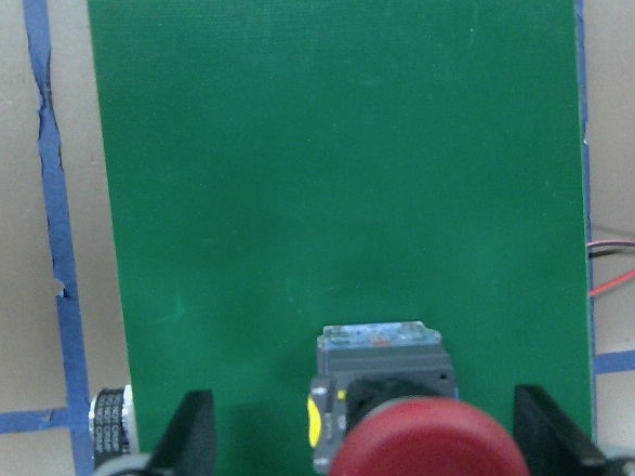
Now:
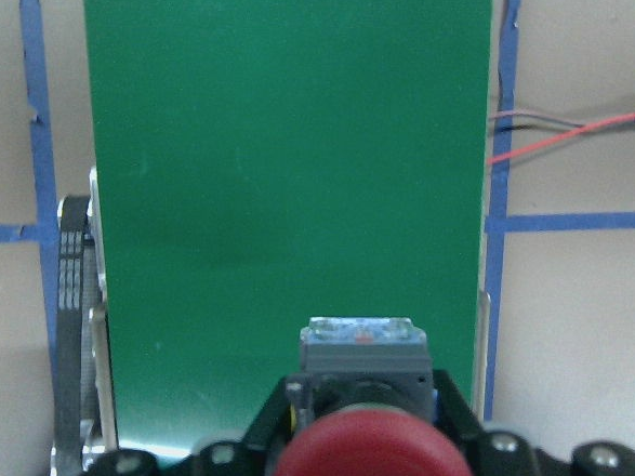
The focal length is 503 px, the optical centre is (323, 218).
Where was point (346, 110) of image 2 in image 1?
[421, 296]
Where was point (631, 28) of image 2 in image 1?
out of view
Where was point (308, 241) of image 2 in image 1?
hidden
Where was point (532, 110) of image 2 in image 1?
[614, 237]
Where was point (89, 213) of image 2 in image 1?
[125, 416]
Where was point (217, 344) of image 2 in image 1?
out of view
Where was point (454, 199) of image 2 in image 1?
[559, 388]
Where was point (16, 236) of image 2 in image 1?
[45, 423]
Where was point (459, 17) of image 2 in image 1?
[547, 179]
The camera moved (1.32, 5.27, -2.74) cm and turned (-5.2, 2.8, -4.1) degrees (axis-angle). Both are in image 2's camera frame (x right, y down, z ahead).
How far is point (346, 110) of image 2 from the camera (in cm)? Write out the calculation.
Match in image 1: (421, 296)
Lens distortion: small
With the camera's turn undone = (421, 296) rotated by (5.2, -2.8, 4.1) degrees = (391, 255)
Parallax in y = 255 - 110 = 145 px
Pixels from centre = 255 - 218 = 37 px
Depth = (focal length * move down - pixels from centre * move ahead) / parallax = (503 * 5.27 - 37 * (-2.74)) / 145 = (2650.81 - (-101.38)) / 145 = 2752.19 / 145 = 19.0 cm
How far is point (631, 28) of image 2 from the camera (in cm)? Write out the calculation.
Match in image 1: out of view, so can't triangulate
Depth ≈ 26.6 cm
